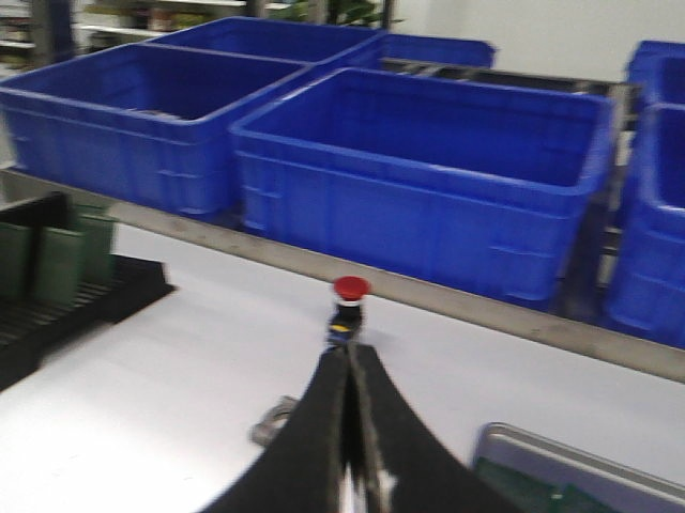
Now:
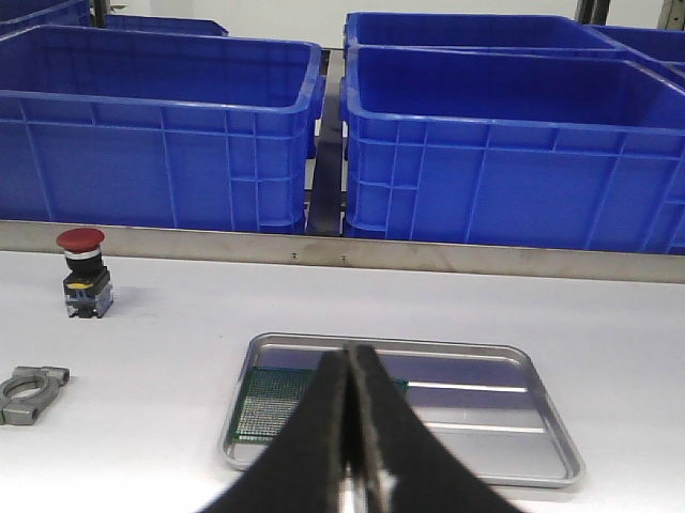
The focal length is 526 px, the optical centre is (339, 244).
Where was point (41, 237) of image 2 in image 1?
[312, 265]
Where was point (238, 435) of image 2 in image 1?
out of view
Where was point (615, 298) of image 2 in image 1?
out of view
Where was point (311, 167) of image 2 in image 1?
hidden
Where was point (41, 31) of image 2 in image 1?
[345, 74]
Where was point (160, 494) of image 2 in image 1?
out of view
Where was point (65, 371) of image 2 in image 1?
hidden
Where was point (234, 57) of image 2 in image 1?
[513, 108]
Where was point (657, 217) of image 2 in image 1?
out of view
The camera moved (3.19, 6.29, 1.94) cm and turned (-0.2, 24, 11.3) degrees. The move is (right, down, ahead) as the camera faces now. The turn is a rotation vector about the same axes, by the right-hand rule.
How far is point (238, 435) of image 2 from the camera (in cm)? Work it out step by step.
Same point in image 1: out of view, so can't triangulate
Depth ≈ 36.0 cm
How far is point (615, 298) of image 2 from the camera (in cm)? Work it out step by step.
Same point in image 1: out of view, so can't triangulate
Depth ≈ 57.1 cm
